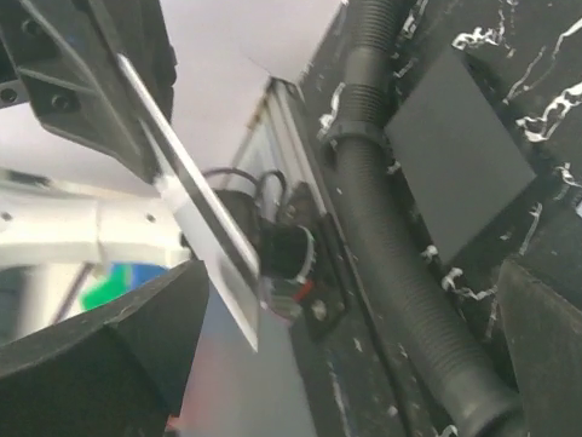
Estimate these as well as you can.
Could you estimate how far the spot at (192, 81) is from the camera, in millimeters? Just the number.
780

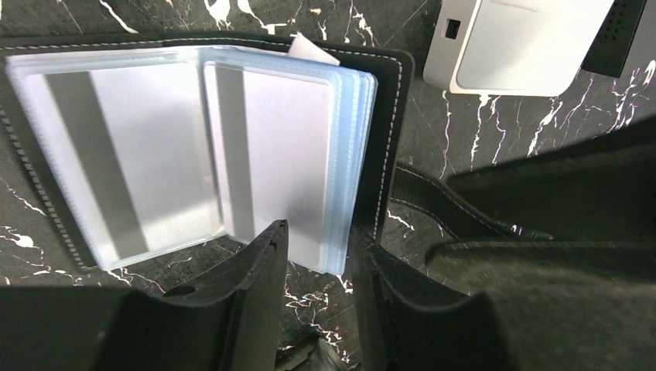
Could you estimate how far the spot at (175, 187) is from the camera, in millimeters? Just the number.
147

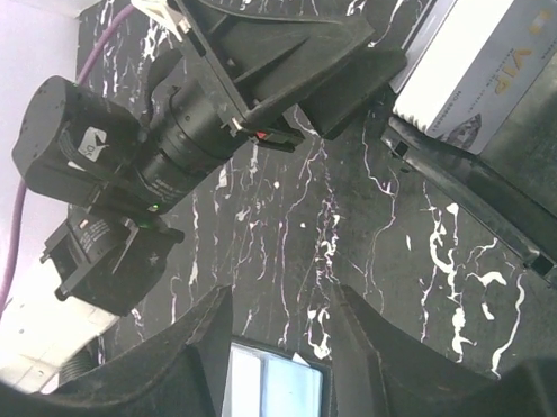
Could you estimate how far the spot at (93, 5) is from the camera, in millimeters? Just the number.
760

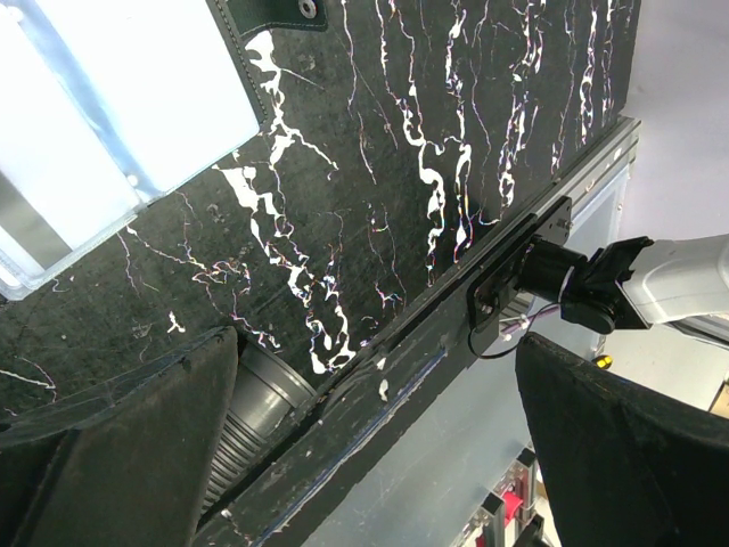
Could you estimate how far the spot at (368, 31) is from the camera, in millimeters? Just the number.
293

